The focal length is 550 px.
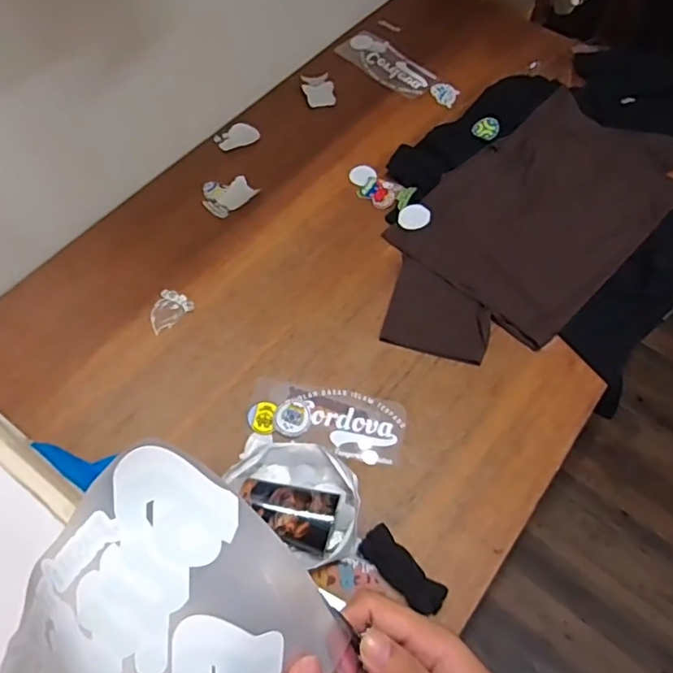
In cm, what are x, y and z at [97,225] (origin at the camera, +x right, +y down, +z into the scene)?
(-46.0, -21.2, 106.7)

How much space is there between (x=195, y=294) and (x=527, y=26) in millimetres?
1055

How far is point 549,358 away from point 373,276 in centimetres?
32.8

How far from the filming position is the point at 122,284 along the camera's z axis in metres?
0.980

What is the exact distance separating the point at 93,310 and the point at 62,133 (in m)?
0.321

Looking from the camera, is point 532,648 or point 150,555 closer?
point 150,555

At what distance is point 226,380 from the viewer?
0.888m

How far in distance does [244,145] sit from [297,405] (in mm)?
607

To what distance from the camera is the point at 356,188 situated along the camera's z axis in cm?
110.8

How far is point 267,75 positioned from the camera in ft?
4.117

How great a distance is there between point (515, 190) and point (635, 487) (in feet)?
3.459

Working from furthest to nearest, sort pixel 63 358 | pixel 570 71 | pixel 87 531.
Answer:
pixel 570 71
pixel 63 358
pixel 87 531

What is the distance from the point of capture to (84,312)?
0.945 meters

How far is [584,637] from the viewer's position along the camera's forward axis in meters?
1.435

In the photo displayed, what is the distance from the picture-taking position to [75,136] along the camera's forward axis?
39.48 inches

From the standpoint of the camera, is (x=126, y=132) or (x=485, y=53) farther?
(x=485, y=53)

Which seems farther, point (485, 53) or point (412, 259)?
point (485, 53)

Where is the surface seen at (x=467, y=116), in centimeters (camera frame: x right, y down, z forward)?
(26.9, -45.0, 116.8)

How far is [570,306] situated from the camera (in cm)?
96.8

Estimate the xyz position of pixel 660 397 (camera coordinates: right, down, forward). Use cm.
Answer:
(102.1, 19.6, 176.4)

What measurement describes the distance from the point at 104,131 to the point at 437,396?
77.5 cm

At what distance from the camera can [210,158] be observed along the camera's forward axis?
1.157 m

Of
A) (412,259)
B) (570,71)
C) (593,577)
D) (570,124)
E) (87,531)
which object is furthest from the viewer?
(593,577)
